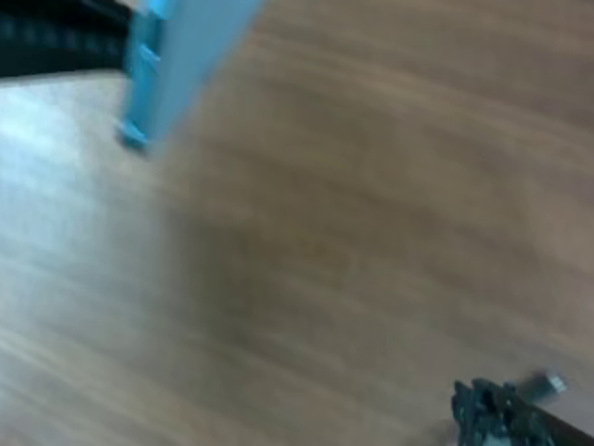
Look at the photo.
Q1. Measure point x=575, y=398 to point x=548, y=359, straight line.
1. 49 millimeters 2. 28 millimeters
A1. 2. 28 millimeters

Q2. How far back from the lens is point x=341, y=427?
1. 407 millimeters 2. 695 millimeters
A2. 1. 407 millimeters

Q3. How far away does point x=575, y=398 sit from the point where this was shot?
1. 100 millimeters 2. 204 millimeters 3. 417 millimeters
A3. 3. 417 millimeters

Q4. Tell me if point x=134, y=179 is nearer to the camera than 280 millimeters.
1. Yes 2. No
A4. 2. No

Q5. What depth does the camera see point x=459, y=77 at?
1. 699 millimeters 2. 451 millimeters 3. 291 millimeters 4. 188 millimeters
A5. 2. 451 millimeters

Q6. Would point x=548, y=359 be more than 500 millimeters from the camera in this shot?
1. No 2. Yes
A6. 1. No

